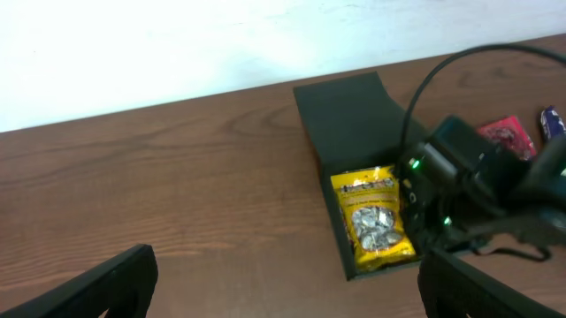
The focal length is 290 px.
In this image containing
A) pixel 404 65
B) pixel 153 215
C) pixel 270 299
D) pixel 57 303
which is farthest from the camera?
pixel 404 65

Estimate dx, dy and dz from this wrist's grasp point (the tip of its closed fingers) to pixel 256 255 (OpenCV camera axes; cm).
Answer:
(-4.9, 13.2, 39.8)

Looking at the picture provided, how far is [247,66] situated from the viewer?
0.638 m

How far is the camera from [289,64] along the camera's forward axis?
0.652 m

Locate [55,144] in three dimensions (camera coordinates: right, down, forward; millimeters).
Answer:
(-511, -32, 631)

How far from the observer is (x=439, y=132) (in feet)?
0.881

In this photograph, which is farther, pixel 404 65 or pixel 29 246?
pixel 404 65

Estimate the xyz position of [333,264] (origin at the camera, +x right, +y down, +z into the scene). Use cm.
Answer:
(8.1, 17.6, 47.9)

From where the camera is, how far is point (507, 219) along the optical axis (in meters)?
0.235

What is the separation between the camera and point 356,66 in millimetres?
686

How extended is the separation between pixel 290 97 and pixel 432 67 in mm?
344

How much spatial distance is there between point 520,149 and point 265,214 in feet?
1.602

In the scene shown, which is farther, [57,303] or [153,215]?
[153,215]

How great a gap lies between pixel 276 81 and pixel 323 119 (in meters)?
0.175

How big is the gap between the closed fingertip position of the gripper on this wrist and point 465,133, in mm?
248

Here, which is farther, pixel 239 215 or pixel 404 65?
pixel 404 65

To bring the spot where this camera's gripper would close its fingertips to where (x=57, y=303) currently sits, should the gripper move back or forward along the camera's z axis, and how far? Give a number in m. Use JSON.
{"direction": "back", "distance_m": 0.037}

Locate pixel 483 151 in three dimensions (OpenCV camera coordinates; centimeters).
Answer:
(18.1, -0.7, 26.1)

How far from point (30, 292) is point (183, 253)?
26.4cm

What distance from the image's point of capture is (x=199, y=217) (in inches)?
20.87

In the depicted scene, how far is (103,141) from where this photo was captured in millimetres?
625

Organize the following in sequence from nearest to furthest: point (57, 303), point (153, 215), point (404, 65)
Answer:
point (57, 303) < point (153, 215) < point (404, 65)

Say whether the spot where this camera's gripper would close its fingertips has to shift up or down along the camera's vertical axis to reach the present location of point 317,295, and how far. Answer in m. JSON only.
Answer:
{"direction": "down", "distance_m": 0.185}

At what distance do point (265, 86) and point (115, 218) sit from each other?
0.418 m

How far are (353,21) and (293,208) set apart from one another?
1.317 feet

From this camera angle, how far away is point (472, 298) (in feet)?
0.226

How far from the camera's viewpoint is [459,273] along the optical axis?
74 mm
